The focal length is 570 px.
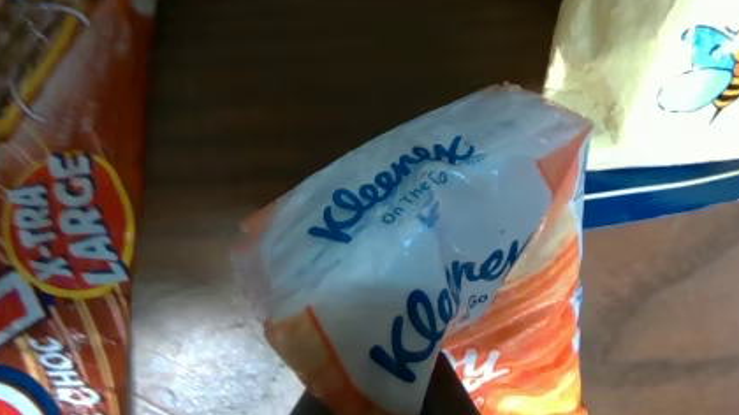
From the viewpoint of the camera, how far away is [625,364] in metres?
0.16

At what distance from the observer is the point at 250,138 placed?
0.411 ft

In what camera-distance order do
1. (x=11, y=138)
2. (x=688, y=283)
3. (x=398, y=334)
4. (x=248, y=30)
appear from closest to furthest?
(x=398, y=334)
(x=11, y=138)
(x=248, y=30)
(x=688, y=283)

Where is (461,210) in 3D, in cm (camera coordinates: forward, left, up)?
(7.6, -1.2, 0.0)

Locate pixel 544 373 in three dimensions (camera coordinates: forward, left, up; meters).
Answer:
(0.106, -0.032, -0.031)

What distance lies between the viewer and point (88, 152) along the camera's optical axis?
0.342 feet

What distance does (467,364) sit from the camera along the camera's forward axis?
3.83 inches

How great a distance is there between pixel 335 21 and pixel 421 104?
0.089ft

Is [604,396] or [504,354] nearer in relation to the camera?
[504,354]

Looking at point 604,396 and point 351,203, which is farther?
point 604,396

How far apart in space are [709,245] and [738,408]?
5.7 cm

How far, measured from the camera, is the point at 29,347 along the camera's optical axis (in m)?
0.11

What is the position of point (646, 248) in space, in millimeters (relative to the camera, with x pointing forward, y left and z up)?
(156, -76, -11)

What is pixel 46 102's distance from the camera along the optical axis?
0.310 feet

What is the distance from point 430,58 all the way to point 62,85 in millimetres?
76

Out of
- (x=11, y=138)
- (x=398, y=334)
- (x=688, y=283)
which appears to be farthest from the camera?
(x=688, y=283)

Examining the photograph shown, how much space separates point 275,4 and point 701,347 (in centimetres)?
15.3

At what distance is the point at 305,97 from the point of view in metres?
0.13

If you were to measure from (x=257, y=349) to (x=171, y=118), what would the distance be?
0.06 metres

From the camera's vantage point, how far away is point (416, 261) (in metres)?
0.07

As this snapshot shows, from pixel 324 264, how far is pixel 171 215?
0.215 feet

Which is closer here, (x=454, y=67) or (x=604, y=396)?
(x=454, y=67)

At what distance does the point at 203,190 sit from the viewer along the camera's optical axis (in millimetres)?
125
